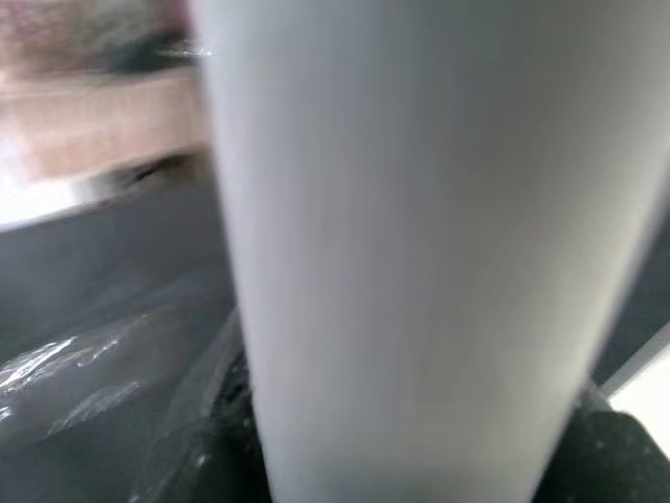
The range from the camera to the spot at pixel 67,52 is 83.9 centimetres.
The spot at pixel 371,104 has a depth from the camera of 4.1 centimetres.
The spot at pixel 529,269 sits 4.8 centimetres from the camera.
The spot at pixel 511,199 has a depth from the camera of 4.4 centimetres.
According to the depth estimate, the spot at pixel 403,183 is 4.3 centimetres from the camera.
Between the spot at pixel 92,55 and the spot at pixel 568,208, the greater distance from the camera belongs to the spot at pixel 92,55.
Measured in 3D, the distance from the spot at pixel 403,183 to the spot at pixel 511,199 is 1.2 centimetres.
